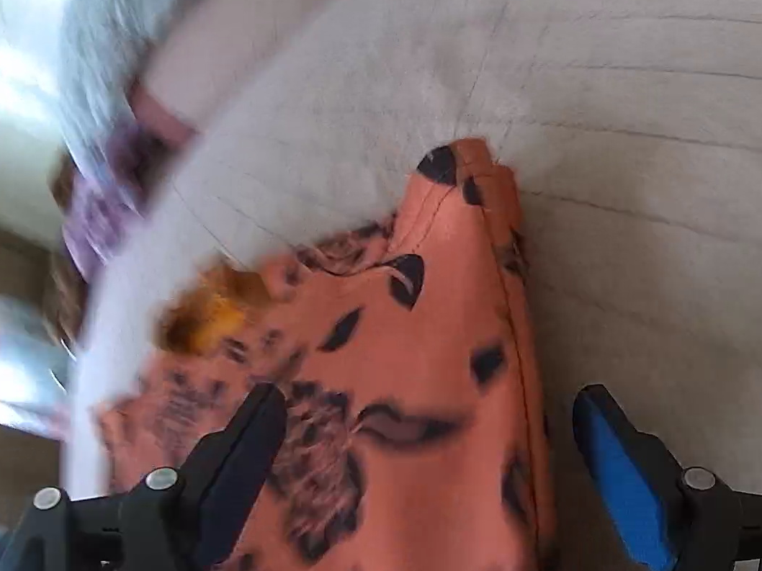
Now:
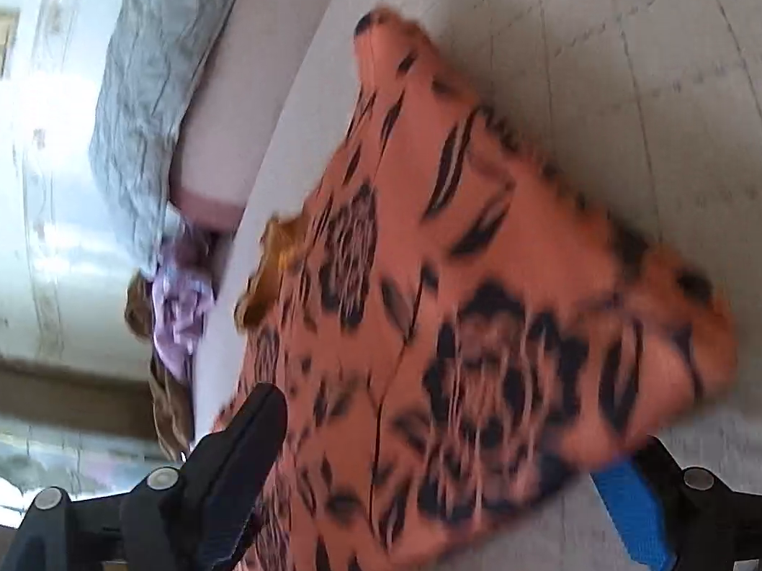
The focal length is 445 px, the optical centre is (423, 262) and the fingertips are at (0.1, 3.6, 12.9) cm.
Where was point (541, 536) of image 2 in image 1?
out of view
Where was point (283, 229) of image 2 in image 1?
[230, 280]
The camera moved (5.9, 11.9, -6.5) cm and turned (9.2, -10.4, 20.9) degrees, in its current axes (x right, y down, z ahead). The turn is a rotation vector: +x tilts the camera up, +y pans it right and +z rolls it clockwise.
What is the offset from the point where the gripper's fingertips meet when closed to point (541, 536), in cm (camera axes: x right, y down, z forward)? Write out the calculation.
In image 1: out of view, so can't triangulate
Depth by eye ≈ 13.2 cm
Right of the camera ≈ 4.2 cm
Down from the camera ≈ 9.8 cm
From the fingertips = (right, down, depth) - fingertips = (4.2, 9.8, 13.2) - (0.1, 3.6, 12.9) = (4.1, 6.2, 0.3) cm
Between the fingers? no
